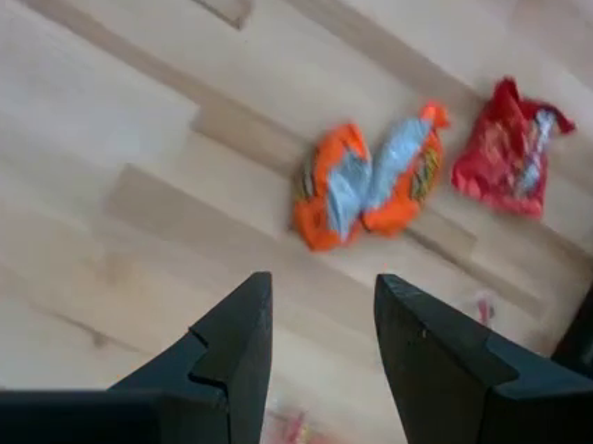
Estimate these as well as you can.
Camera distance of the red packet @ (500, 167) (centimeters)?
26.4cm
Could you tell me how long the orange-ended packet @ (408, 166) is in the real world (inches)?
2.7in
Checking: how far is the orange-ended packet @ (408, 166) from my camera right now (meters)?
0.248m
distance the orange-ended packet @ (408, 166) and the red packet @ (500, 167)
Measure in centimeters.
6.0cm
